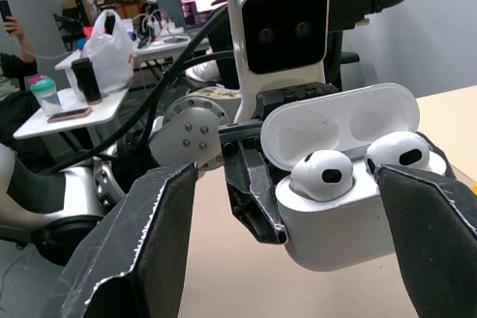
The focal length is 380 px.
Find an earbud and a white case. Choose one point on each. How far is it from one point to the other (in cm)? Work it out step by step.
Earbud: at (321, 178), depth ≈ 11.2 cm
White case: at (341, 232), depth ≈ 11.8 cm
Difference in the image plane ≈ 1.8 cm
Depth difference = 11.8 - 11.2 = 0.6 cm
Total distance = √(difference in the image plane² + depth difference²) = √(1.8² + 0.6²) = 1.9 cm
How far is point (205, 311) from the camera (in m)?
0.33
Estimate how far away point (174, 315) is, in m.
0.07
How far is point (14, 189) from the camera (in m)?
0.27
